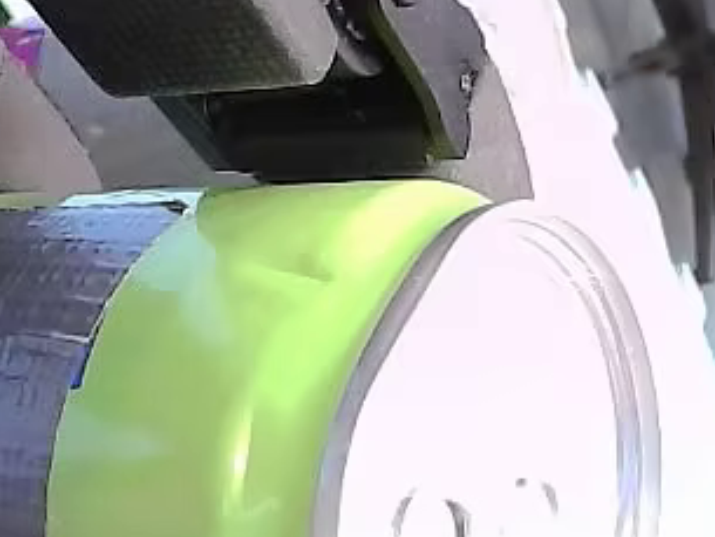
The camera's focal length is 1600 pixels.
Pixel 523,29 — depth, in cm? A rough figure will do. About 63 cm.
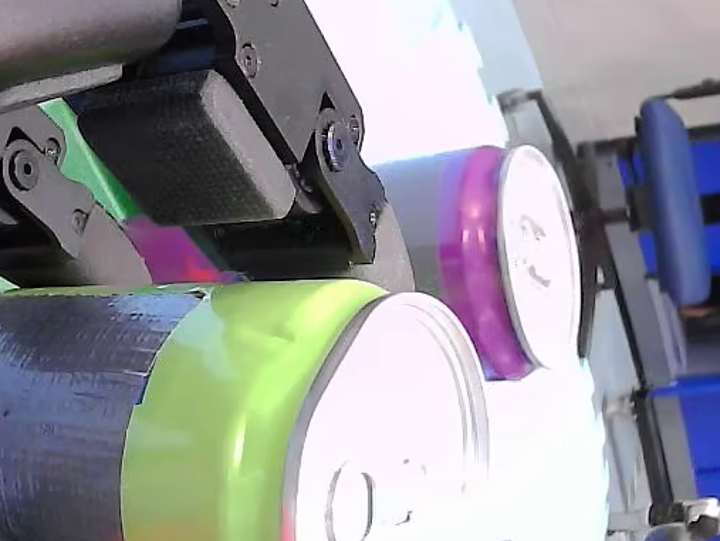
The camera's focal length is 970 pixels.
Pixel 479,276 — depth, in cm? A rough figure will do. About 20 cm.
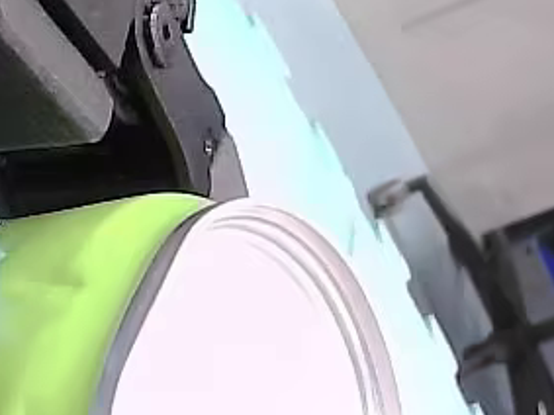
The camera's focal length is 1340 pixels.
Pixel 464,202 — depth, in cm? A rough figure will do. About 272 cm.
